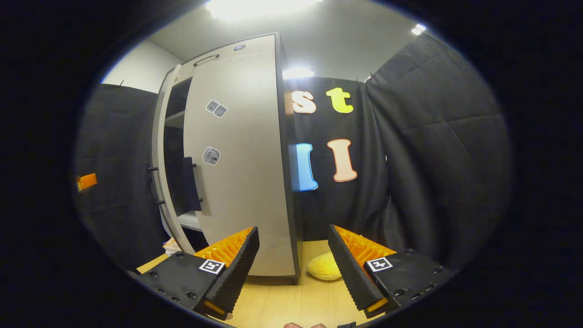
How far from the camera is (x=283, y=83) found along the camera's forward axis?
0.292 m

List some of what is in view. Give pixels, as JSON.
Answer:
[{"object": "table", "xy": [291, 303]}]

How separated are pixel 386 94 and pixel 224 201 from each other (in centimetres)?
115.8

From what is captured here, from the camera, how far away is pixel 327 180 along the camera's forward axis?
93.7cm

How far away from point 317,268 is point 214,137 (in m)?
0.597

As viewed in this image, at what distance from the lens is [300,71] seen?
109.9cm

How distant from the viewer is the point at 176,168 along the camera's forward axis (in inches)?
20.02

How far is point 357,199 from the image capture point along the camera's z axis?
95.3cm

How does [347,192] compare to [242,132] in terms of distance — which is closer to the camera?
[242,132]

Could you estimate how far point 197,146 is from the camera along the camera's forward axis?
28.0 centimetres

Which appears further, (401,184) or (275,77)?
(401,184)

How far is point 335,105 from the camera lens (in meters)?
0.989

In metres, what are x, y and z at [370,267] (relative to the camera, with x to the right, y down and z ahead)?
(0.049, 0.070, 0.059)

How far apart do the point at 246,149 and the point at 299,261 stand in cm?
39.7

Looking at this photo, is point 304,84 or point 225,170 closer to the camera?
point 225,170

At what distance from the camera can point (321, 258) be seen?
0.466 meters

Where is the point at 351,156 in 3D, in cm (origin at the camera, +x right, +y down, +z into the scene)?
(42.2, -8.5, 96.6)

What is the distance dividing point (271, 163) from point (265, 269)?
0.381 metres
